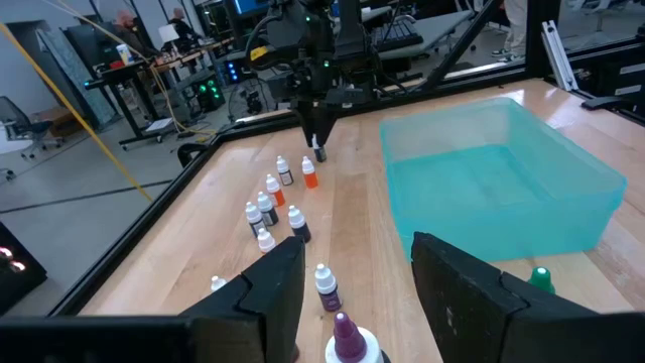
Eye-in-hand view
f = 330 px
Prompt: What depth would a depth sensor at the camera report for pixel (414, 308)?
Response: ~27.9 cm

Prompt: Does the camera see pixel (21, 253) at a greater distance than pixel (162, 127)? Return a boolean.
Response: false

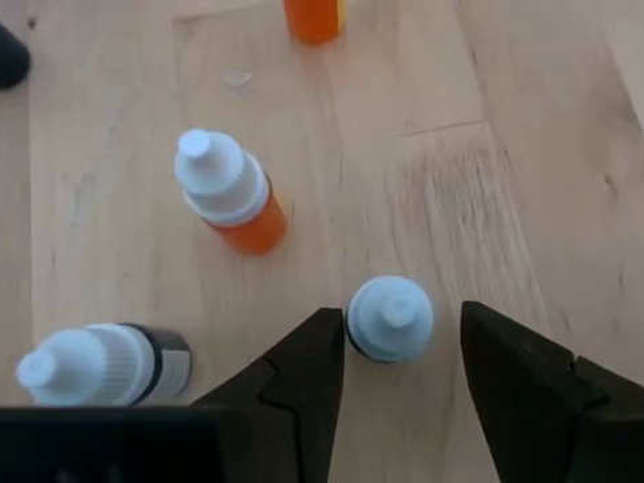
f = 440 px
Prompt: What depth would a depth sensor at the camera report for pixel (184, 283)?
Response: ~12.4 cm

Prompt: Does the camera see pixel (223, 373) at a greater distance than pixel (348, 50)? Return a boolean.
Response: false

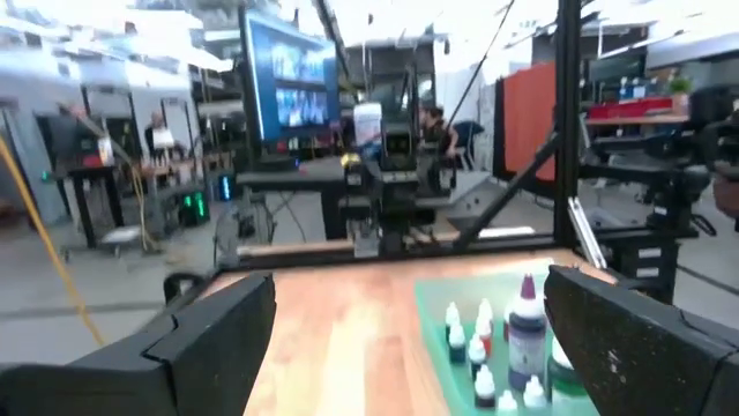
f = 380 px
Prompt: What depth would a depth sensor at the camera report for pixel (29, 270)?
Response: ~363.9 cm

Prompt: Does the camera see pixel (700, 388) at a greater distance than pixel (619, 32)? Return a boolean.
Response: false

